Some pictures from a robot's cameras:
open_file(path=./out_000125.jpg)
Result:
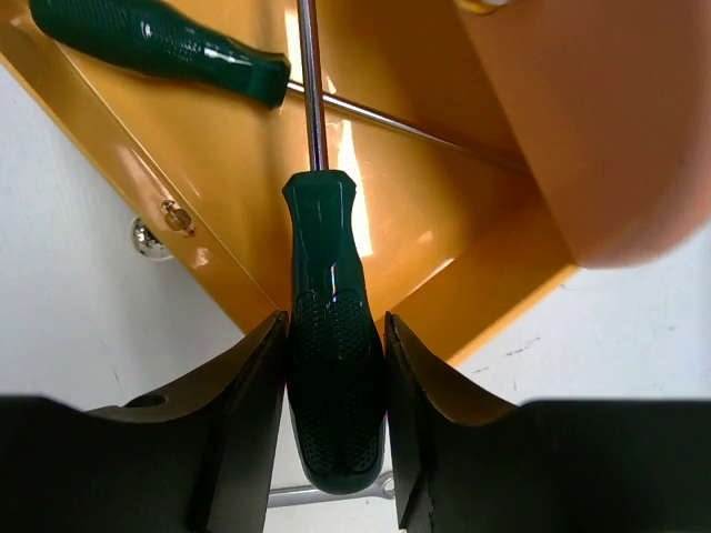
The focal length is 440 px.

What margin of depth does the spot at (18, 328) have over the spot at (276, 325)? Around 6.6 inches, I think.
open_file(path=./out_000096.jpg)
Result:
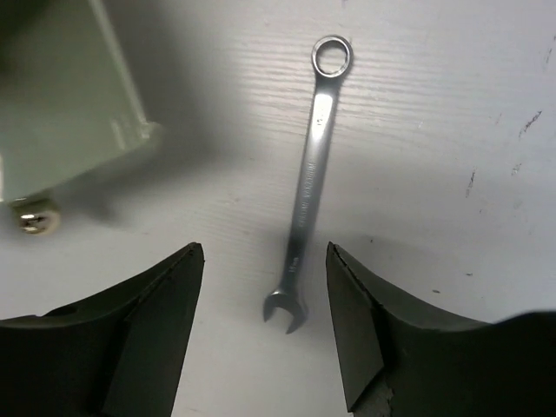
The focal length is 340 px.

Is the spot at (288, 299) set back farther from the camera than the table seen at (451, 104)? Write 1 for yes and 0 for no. 1
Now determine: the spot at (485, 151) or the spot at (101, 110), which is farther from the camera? The spot at (101, 110) is further.
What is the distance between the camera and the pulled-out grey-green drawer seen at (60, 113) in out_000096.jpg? 9.5 inches.
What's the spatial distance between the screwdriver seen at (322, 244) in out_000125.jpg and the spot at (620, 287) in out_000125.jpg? ~14.0 inches
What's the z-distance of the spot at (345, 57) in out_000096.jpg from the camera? It's about 7.7 inches away.
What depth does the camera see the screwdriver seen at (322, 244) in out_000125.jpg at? It's roughly 4.9 inches from the lens.
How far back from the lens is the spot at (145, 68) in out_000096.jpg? That's 8.7 inches.
